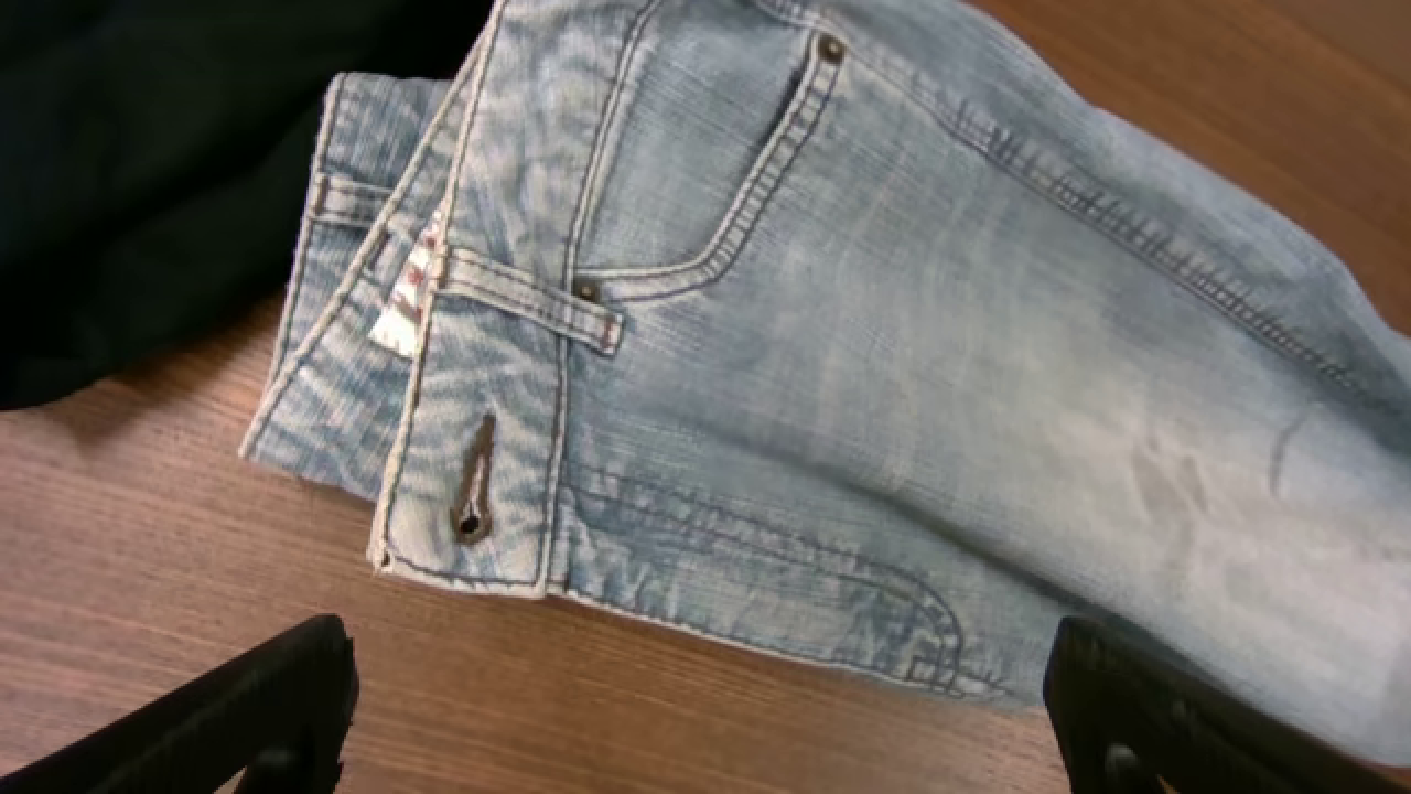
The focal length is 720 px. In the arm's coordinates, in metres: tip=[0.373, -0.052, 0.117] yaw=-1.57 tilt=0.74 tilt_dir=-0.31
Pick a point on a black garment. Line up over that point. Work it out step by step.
Black garment: pixel (159, 89)
Where the gripper would land: (583, 608)
Gap right in the picture ≈ -0.118 m
Gap up in the picture ≈ 0.126 m
Picture right, in the arm's axes = (cos(yaw), sin(yaw)) = (cos(-1.57), sin(-1.57)) = (0.001, -1.000)
Picture up, in the arm's axes = (-sin(yaw), cos(yaw)) = (1.000, 0.001)
Move = gap right × picture right + gap up × picture up = -0.118 × (0.001, -1.000) + 0.126 × (1.000, 0.001) = (0.126, 0.118) m
New position = tip + move = (0.373, -0.052) + (0.126, 0.118) = (0.499, 0.066) m
Distance to move = √(0.126² + 0.118²) = 0.173 m
Lined up to begin with (within 0.02 m)? 0.173 ≥ 0.02, so no
